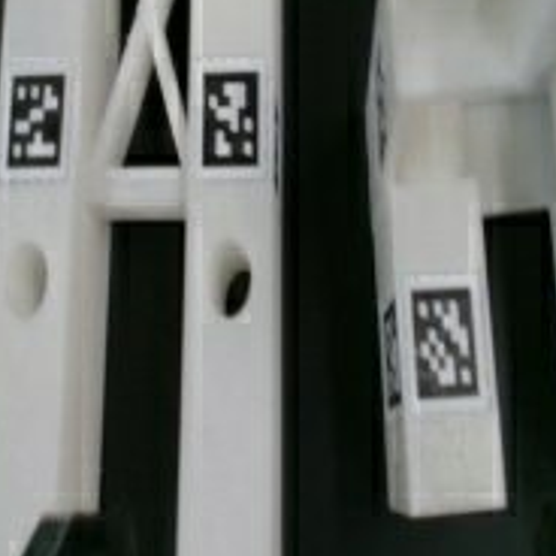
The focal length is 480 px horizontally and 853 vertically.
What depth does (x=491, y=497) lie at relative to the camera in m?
0.146

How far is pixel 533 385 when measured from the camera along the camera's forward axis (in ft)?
0.574

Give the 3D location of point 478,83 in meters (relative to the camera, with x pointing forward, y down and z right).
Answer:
(0.132, -0.031, 0.056)

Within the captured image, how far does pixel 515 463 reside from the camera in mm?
172

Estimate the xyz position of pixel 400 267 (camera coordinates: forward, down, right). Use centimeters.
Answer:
(15.8, -0.2, 4.1)

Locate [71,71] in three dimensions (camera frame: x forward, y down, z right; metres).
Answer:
(0.178, -0.042, -0.074)

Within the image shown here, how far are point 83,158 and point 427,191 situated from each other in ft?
0.402

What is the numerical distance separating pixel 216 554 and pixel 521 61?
0.122m

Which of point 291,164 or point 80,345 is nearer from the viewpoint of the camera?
point 80,345

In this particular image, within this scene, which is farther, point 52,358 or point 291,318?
point 291,318

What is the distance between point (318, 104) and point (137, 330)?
0.089 meters

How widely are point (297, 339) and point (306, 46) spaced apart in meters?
0.070

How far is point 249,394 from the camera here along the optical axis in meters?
0.157

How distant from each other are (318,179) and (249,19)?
45mm

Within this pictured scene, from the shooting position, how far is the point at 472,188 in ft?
0.524

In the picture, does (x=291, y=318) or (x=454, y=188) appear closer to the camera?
(x=454, y=188)

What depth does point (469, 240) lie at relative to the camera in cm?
15.7

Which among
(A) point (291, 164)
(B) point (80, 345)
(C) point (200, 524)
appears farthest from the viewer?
(A) point (291, 164)

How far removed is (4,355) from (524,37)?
17.1 cm

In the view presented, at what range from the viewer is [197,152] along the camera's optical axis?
16.9 centimetres

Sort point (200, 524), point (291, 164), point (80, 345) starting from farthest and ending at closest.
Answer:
point (291, 164) → point (80, 345) → point (200, 524)

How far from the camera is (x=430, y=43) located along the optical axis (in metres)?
0.134

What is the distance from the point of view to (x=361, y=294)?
0.186 meters
